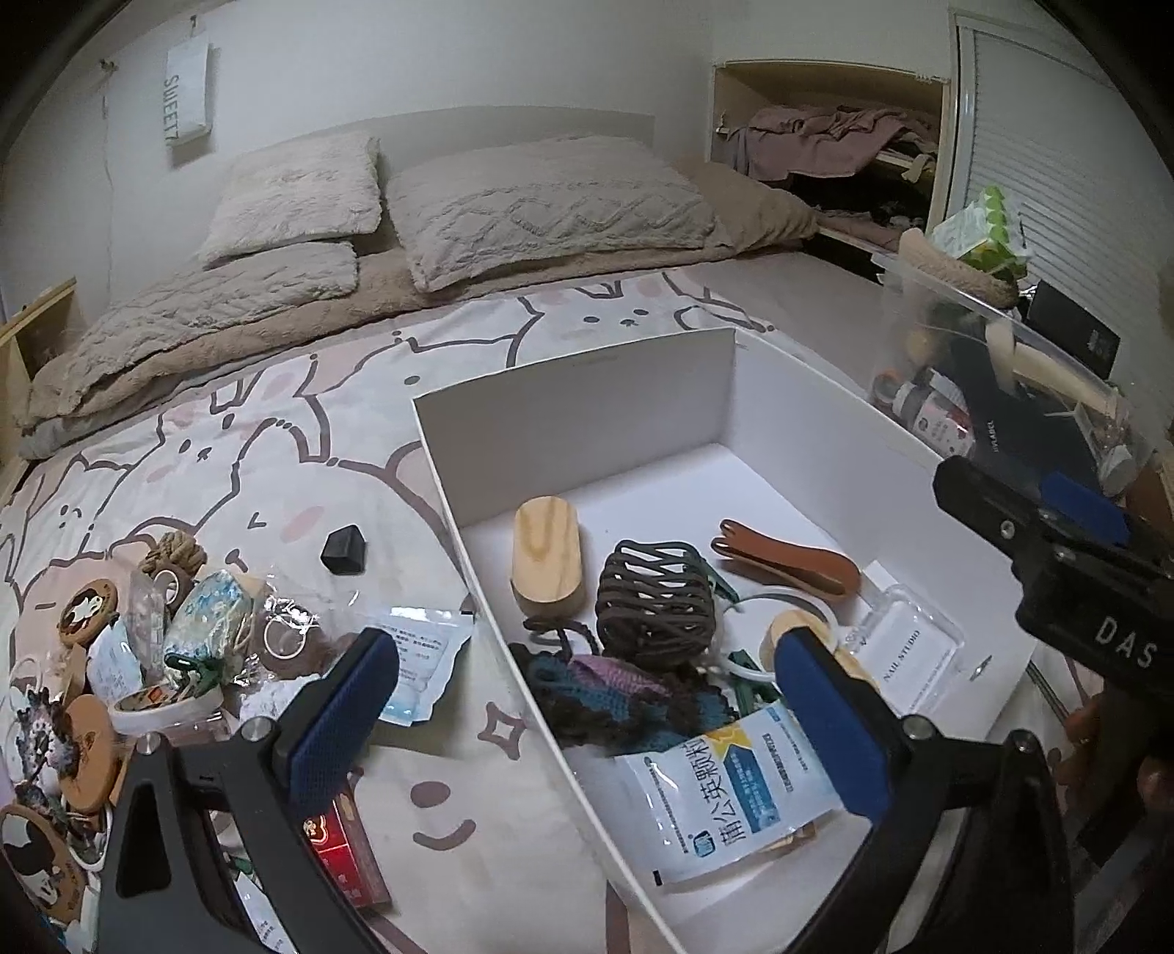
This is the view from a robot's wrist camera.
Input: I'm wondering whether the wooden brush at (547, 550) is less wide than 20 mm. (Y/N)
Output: N.
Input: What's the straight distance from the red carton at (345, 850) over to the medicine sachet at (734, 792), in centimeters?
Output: About 18.4 cm.
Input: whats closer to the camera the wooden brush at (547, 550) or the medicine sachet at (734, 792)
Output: The medicine sachet.
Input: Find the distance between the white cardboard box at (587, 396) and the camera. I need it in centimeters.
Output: About 31.0 cm.
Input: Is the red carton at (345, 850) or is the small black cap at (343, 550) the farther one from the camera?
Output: The small black cap.
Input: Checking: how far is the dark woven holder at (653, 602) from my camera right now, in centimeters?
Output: About 21.4 cm.
